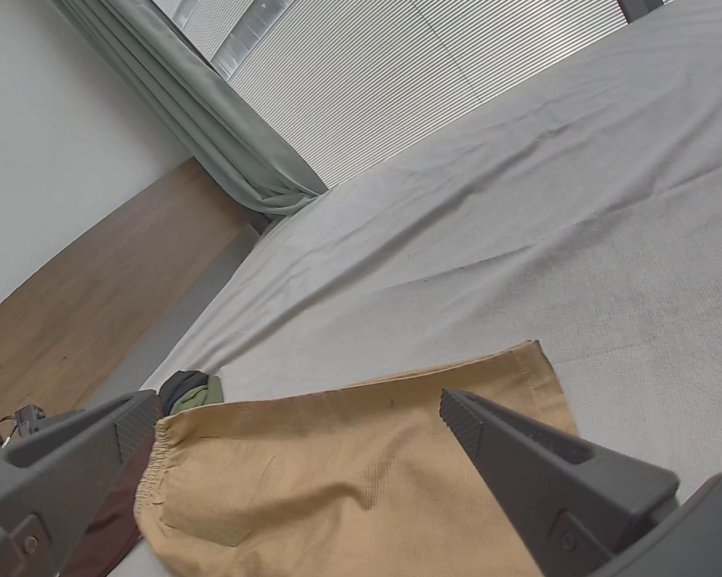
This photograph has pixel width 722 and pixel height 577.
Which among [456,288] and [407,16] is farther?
[407,16]

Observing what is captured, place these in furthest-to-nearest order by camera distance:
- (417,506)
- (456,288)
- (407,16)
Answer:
(407,16) → (456,288) → (417,506)

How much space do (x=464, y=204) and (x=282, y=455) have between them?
0.419m

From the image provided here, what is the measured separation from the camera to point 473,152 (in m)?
0.579

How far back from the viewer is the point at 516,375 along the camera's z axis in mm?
230

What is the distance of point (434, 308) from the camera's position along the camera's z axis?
0.352 m

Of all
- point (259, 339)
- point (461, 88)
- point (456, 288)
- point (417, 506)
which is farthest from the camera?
point (461, 88)

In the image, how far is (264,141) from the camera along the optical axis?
3.463 feet

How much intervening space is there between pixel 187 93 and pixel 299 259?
2.847ft

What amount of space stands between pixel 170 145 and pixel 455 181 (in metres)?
1.203

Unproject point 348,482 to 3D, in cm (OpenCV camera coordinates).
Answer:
(-0.5, 15.6, 23.0)

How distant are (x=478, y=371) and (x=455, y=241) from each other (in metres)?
0.211

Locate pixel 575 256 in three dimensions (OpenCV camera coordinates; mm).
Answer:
(208, -24, 271)

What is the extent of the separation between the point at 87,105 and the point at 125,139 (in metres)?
0.242

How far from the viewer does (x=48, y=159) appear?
65.9 centimetres

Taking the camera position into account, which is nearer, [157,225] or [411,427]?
[411,427]

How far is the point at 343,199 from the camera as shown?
92.4 centimetres

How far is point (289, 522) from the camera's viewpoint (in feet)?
0.752

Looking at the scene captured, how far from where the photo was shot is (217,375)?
552 millimetres

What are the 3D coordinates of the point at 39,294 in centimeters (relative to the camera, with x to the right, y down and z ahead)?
(-92.9, 5.9, 59.4)

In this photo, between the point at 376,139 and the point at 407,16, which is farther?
the point at 376,139

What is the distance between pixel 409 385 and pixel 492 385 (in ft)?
0.230

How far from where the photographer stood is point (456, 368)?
0.257 meters
